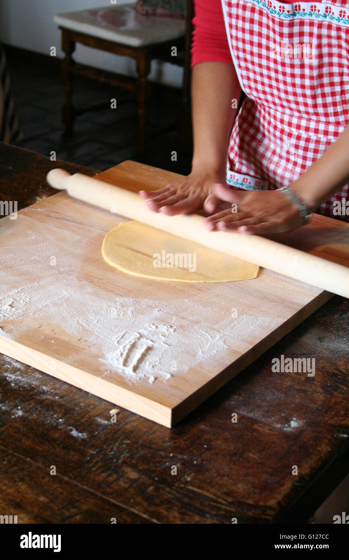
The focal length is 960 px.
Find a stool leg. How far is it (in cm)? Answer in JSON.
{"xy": [67, 81], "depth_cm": 286.3}
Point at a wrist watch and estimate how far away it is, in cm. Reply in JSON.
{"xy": [297, 202], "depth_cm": 156.5}
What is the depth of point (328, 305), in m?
1.515
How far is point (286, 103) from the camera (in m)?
1.642
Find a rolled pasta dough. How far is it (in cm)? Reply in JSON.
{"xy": [170, 257], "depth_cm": 154.6}
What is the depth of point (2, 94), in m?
2.536
